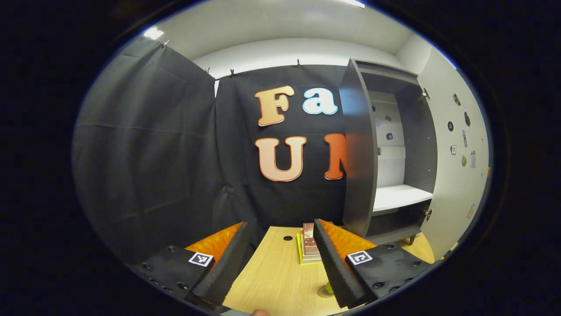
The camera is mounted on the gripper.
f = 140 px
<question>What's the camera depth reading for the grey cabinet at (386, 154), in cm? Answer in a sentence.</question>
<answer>The z-distance from the camera to the grey cabinet at (386, 154) is 61.6cm.</answer>
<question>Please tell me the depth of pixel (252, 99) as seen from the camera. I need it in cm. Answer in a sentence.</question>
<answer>The distance between the camera and pixel (252, 99) comes out to 97.8cm.</answer>
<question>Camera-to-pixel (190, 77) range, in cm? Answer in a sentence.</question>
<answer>Pixel (190, 77) is at a depth of 65.8cm.</answer>
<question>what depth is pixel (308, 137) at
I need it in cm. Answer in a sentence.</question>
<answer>Pixel (308, 137) lies at roughly 90.0cm from the camera.</answer>
